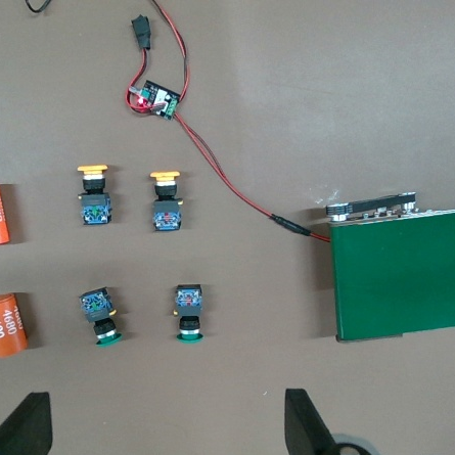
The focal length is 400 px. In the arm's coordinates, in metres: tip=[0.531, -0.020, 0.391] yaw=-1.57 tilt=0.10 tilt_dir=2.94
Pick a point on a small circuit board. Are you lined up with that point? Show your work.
Small circuit board: pixel (154, 94)
Spot straight below the gripper: (194, 241)
Error right in the picture ≈ -0.048 m
Error up in the picture ≈ 0.195 m
Picture right, in the arm's axes = (cos(yaw), sin(yaw)) = (cos(-1.57), sin(-1.57)) = (0.001, -1.000)
Picture up, in the arm's axes = (-sin(yaw), cos(yaw)) = (1.000, 0.001)
Move = error right × picture right + error up × picture up = -0.048 × (0.001, -1.000) + 0.195 × (1.000, 0.001) = (0.195, 0.048) m
Goal = tip + move = (0.531, -0.020) + (0.195, 0.048) = (0.726, 0.028) m
Length of the move = √(0.195² + 0.048²) = 0.201 m
Lined up (within 0.02 m)? 0.201 ≥ 0.02, so no
